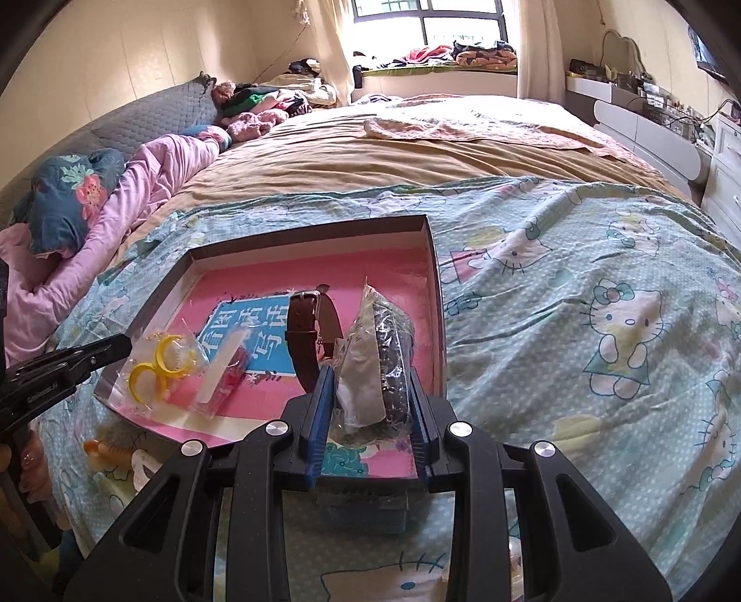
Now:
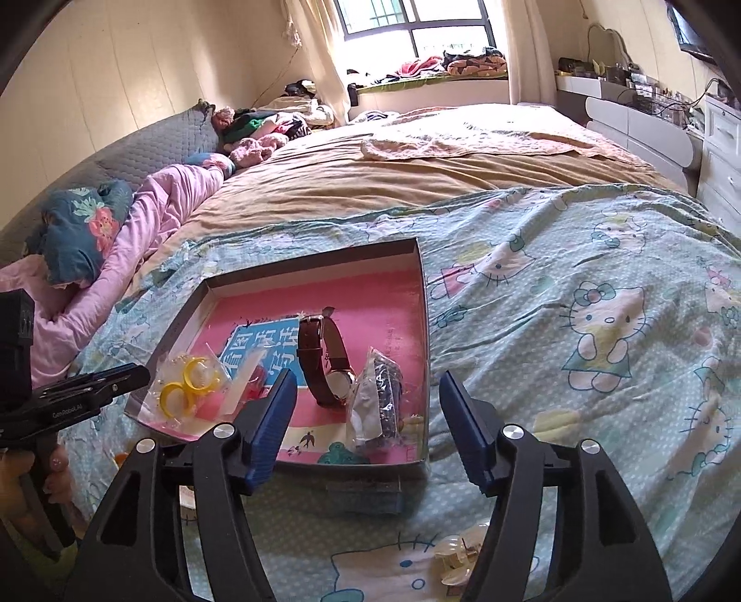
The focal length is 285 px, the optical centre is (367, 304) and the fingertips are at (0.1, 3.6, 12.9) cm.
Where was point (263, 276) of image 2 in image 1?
[252, 248]
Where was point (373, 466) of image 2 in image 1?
[375, 478]
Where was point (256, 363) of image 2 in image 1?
[238, 345]
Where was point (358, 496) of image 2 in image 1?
[356, 512]
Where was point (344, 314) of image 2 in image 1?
[340, 293]
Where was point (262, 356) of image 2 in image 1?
[245, 336]
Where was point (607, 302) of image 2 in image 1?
[626, 302]
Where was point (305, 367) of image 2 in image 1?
[294, 353]
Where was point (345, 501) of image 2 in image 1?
[340, 516]
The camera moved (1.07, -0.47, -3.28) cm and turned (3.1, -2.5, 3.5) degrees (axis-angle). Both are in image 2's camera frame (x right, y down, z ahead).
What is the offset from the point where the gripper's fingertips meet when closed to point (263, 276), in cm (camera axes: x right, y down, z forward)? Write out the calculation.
In image 1: (252, 248)
Lens distortion: small
Without the rotation = (252, 248) rotated by (-3.1, 2.5, -3.5) degrees = (264, 271)
Shift in y = 271 - 276 = -5 px, too small to triangulate
Estimated depth ≈ 35.0 cm
Right of the camera ≈ -13.5 cm
Down from the camera ≈ -3.7 cm
Offset = (right, down, depth) - fingertips = (-13.5, -3.7, 35.0) - (0.1, 3.6, 12.9) = (-13.6, -7.3, 22.1) cm
Between the fingers? no
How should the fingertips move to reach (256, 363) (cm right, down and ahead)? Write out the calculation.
In image 1: (238, 345)
Lens distortion: small
Without the rotation = (238, 345) rotated by (-3.1, 2.5, -3.5) degrees = (255, 367)
Shift in y = 367 - 363 = 4 px, too small to triangulate
Estimated depth ≈ 23.6 cm
Right of the camera ≈ -9.9 cm
Down from the camera ≈ 5.3 cm
Offset = (right, down, depth) - fingertips = (-9.9, 5.3, 23.6) - (0.1, 3.6, 12.9) = (-10.0, 1.7, 10.7) cm
Between the fingers? no
